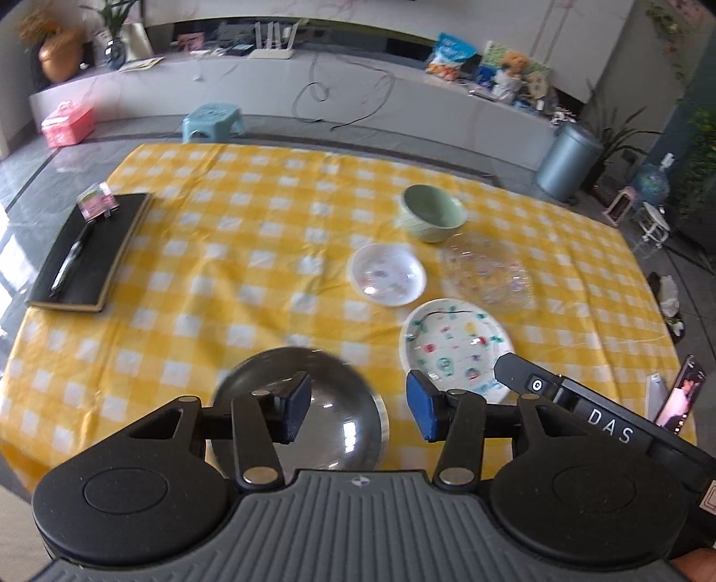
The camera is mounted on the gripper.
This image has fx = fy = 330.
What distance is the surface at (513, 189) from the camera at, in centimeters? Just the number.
142.8
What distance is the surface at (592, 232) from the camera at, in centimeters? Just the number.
62.7
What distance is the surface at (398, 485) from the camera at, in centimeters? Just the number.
5.7
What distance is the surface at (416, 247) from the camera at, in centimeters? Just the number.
46.9
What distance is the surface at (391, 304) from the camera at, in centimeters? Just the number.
39.5
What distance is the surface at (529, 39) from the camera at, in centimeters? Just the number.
116.8
